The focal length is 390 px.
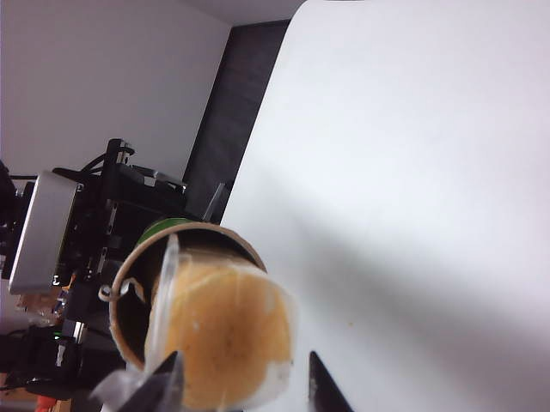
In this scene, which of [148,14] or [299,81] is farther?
[148,14]

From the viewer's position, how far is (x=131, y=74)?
2.881 m

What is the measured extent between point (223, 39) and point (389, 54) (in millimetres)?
3002

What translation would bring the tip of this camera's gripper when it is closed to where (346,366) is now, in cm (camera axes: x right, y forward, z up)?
(6.0, 20.2, -8.6)

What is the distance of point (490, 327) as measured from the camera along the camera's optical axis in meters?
0.213

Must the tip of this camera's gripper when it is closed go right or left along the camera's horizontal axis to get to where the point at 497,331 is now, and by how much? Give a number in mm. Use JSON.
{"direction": "right", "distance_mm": 124}

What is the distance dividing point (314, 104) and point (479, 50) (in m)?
0.209

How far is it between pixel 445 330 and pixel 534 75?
159mm

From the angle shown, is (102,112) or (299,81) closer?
(299,81)

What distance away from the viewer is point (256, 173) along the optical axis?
55.4cm

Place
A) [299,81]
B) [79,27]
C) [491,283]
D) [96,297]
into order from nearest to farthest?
[491,283] → [96,297] → [299,81] → [79,27]

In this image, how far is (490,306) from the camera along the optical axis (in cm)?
21.6

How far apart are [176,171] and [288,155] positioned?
2.915m

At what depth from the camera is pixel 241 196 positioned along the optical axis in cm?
58.7

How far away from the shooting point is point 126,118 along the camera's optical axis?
2960 mm

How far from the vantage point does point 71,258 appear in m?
0.315

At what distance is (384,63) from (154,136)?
116.90 inches

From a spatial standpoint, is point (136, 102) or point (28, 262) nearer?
point (28, 262)

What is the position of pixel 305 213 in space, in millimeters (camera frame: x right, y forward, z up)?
(27, 408, -9)

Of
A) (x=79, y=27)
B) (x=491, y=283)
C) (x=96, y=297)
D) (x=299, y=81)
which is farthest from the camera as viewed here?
(x=79, y=27)

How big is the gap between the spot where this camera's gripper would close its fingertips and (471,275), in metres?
0.181

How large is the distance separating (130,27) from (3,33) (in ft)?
2.572

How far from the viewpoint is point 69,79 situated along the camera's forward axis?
272.6 cm

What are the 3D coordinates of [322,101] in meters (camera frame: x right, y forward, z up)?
(0.048, 0.439, 0.116)

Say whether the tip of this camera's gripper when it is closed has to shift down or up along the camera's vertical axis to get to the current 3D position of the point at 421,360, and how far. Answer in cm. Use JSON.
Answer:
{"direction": "down", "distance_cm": 6.0}

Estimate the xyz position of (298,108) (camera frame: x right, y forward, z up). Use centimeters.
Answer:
(2.3, 48.8, 12.0)

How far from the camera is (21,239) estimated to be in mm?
233
